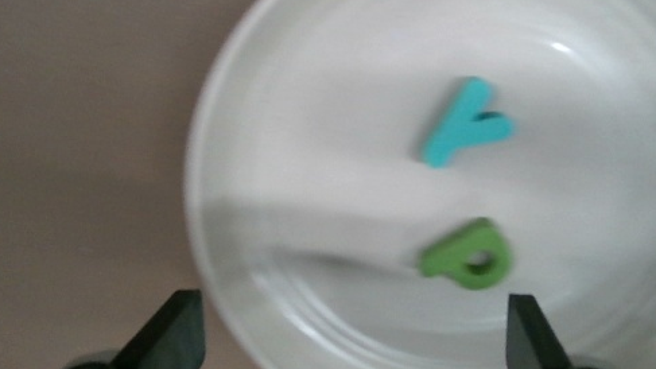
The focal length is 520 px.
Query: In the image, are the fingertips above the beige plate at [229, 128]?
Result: no
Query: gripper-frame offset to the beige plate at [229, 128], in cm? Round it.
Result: left 4 cm, up 5 cm, forward 1 cm
